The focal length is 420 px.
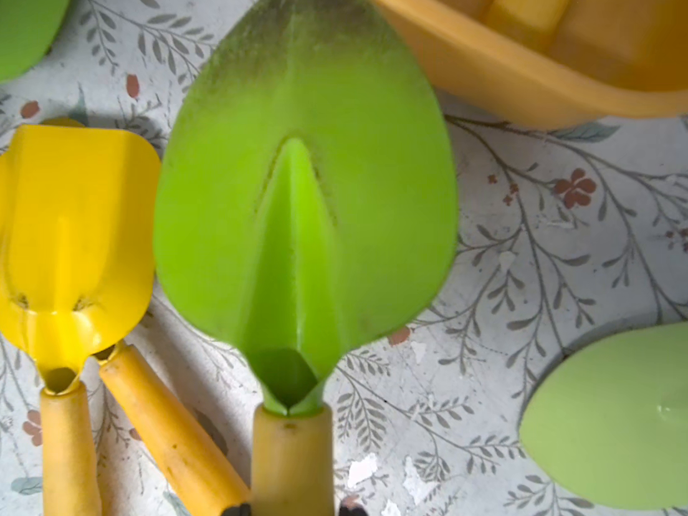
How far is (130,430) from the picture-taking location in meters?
0.188

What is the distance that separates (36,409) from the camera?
186 mm

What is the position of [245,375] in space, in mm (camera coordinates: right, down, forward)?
(-47, 52, 191)

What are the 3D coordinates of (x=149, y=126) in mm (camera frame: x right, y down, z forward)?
(-89, -55, 186)

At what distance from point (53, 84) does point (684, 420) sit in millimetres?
312

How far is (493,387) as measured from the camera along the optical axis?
0.644 ft

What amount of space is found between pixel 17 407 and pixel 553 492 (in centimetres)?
25.9

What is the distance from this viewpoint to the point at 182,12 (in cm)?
18.6

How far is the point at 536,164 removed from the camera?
7.66 inches

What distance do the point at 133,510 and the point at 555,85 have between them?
23.5cm

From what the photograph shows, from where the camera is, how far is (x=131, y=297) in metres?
0.162

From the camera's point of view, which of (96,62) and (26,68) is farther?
(96,62)

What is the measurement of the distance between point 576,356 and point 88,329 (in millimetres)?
205

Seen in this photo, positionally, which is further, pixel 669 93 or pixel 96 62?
pixel 96 62

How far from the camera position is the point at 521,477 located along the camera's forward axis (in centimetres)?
19.8

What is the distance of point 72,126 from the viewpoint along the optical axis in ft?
0.547

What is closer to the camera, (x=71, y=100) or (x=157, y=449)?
(x=157, y=449)
